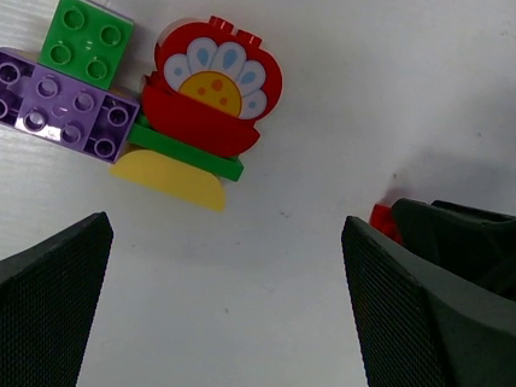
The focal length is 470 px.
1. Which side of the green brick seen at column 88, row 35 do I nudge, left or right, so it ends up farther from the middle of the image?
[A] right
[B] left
A
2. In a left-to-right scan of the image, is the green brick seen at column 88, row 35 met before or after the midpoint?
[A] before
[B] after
A
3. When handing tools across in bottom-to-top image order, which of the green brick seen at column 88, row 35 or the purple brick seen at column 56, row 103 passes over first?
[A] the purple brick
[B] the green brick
A
